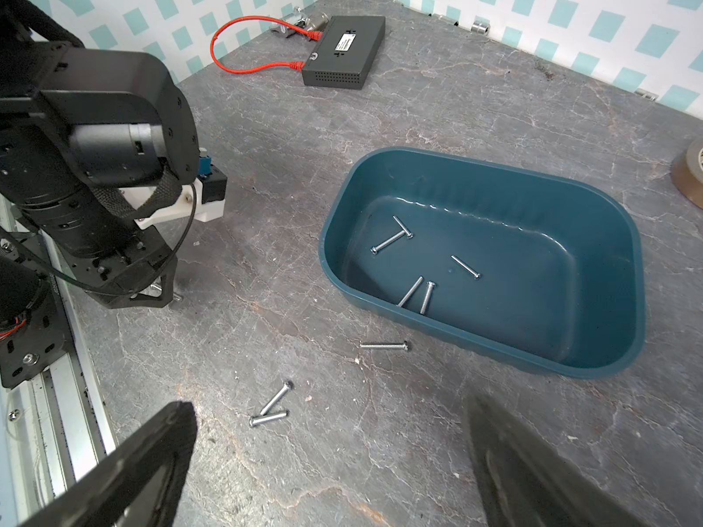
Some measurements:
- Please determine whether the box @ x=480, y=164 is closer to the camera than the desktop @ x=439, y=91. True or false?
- True
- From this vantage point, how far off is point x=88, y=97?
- 146 millimetres
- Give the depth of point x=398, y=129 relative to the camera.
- 426 millimetres
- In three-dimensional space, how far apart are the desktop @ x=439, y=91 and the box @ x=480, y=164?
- 217 millimetres
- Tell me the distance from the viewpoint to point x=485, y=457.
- 91 millimetres
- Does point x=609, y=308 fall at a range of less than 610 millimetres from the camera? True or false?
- True
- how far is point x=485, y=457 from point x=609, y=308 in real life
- 233 millimetres
